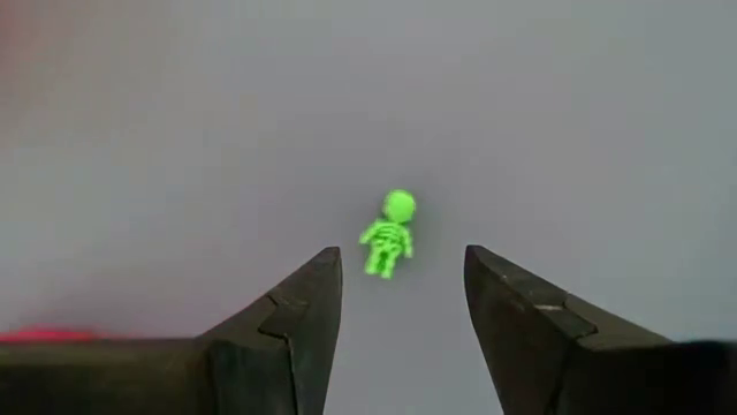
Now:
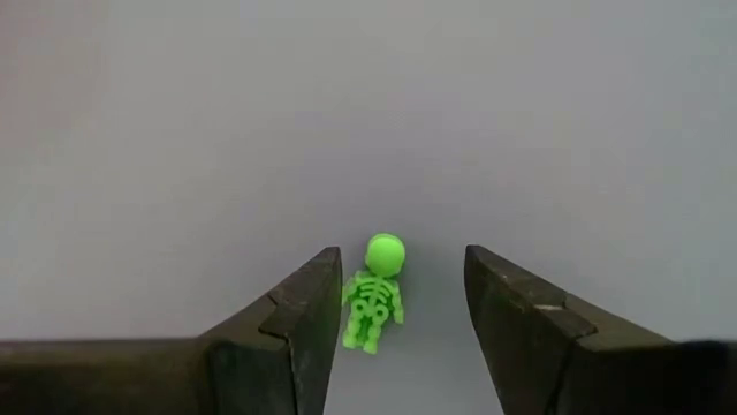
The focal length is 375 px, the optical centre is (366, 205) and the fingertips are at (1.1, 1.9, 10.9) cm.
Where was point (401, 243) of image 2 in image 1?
[413, 197]
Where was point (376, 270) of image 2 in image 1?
[392, 217]
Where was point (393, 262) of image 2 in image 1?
[406, 211]
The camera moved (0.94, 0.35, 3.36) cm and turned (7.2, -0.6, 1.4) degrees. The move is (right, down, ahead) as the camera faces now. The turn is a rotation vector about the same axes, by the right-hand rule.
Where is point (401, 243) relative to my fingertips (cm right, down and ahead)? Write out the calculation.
Same point in image 1: (413, 197)
Lens distortion: small
Corrected for the turn = (413, 197) rotated by (-7.2, 0.6, -1.4) degrees = (418, 243)
Shift in x = 418 − 401 = 17 px
Pixels from centre = 418 − 366 = 52 px
Depth = (focal length × move right − pixels from centre × move ahead) / shift = (375 × 0.94 − 52 × 3.36) / 17 = (352.5 − 174.72) / 17 = 177.78 / 17 = 10.5 cm
Right of the camera = (x − centre x) × depth / focal length = (401 − 366) × 10.5 / 375 = 1.0 cm
Down from the camera = (y − centre y) × depth / focal length = (243 − 205) × 10.5 / 375 = 1.1 cm
From the fingertips = (right, down, depth) − fingertips = (1.0, 1.1, 10.5) − (1.1, 1.9, 10.9) = (-0.1, -0.8, -0.4) cm
Is that point where the fingertips would close? yes
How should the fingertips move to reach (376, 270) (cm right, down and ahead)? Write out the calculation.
Same point in image 1: (392, 217)
Lens distortion: small
Corrected for the turn = (392, 217) rotated by (-7.2, 0.6, -1.4) degrees = (397, 264)
Shift in x = 397 − 376 = 21 px
Pixels from centre = 397 − 366 = 31 px
Depth = (focal length × move right − pixels from centre × move ahead) / shift = (375 × 0.94 − 31 × 3.36) / 21 = (352.5 − 104.16) / 21 = 248.34 / 21 = 11.8 cm
Right of the camera = (x − centre x) × depth / focal length = (376 − 366) × 11.8 / 375 = 0.3 cm
Down from the camera = (y − centre y) × depth / focal length = (270 − 205) × 11.8 / 375 = 2.0 cm
From the fingertips = (right, down, depth) − fingertips = (0.3, 2.0, 11.8) − (1.1, 1.9, 10.9) = (-0.8, 0.1, 0.9) cm
Is that point where the fingertips would close? maybe
